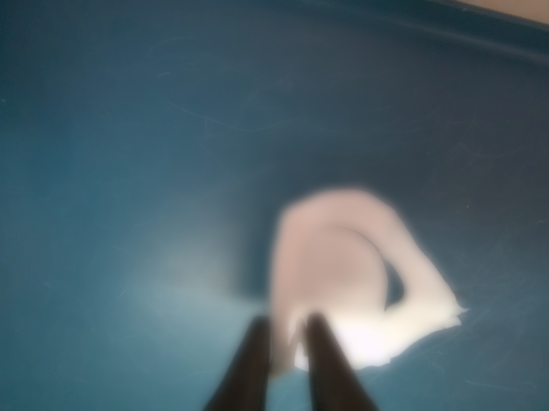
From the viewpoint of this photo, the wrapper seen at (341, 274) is 123 millimetres away.
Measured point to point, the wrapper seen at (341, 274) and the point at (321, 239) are 21 millimetres apart.
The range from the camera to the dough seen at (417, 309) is 126 millimetres.
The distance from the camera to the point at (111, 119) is 121 millimetres.
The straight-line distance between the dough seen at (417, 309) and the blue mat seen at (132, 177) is 169 millimetres.
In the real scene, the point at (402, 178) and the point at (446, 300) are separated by 69 millimetres, point to point.
